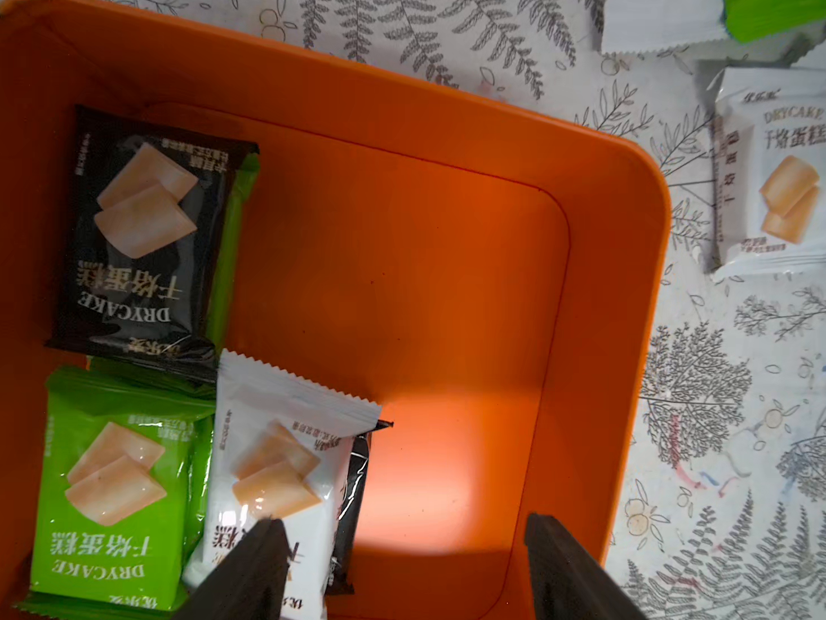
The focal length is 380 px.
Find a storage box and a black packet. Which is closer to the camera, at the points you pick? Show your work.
Storage box: pixel (451, 260), depth: about 15.7 cm
Black packet: pixel (135, 277), depth: about 11.9 cm
Compare the depths: 11.9 < 15.7
Closer to the camera: black packet
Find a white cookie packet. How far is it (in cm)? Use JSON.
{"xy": [777, 114], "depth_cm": 15.4}
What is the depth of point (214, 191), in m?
0.121
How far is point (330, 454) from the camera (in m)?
0.125
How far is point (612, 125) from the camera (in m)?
0.163
